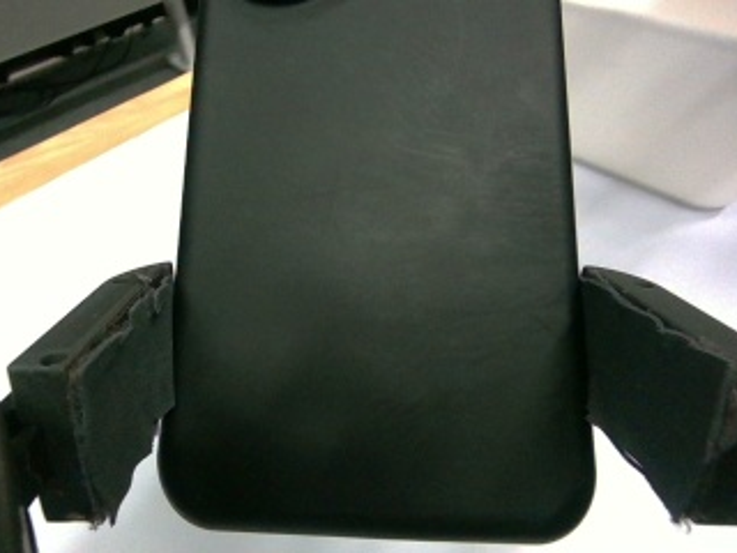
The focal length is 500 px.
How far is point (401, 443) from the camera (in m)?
0.09
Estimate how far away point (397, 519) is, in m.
0.09
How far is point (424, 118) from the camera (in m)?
0.10
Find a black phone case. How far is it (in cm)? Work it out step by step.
Position in the image: (376, 418)
Edges: (178, 270), (576, 270)
Size in the image = 576 − 178 = 398 px
Physical size ≈ 7.3 cm
Depth = focal length × physical size ÷ size in the image = 500 × 7.3 ÷ 398 = 9.2 cm
